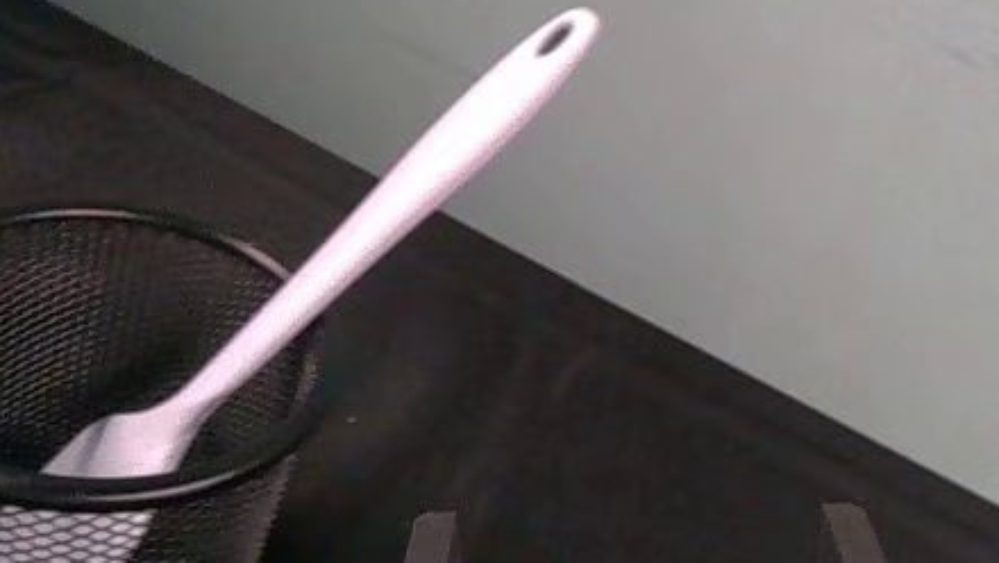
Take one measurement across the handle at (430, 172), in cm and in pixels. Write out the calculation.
Real size ~ 13.5 cm
Edge pixels: (182, 421), (591, 12)
Apparent size = sqrt((591 - 182)**2 + (421 - 12)**2) = 578 px
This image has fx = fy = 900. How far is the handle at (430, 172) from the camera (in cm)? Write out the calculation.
Depth = focal length * real size / apparent size = 900 * 13.5 / 578 = 21.0 cm
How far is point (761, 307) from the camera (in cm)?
77.6
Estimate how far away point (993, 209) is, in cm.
68.5
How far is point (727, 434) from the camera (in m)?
0.396
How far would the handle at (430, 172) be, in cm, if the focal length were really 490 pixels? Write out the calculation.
Depth = focal length * real size / apparent size = 490 * 13.5 / 578 = 11.4 cm
